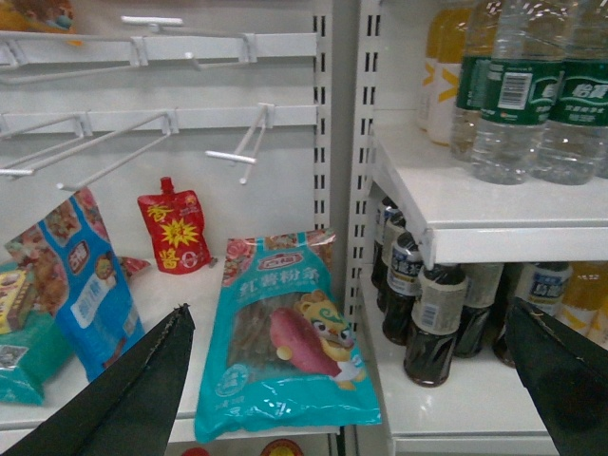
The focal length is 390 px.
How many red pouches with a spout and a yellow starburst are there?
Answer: Just one.
For the perforated upright post @ (362, 143) and pixel (540, 174), how much farther from the camera is the first?
Answer: Around 24.0 cm
What's the camera depth reading for pixel (568, 297)?
Answer: Around 51.8 cm
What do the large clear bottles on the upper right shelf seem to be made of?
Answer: They seem to be made of clear plastic.
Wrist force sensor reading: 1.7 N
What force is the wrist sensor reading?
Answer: 1.7 N
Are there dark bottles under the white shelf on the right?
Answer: Yes, there are.
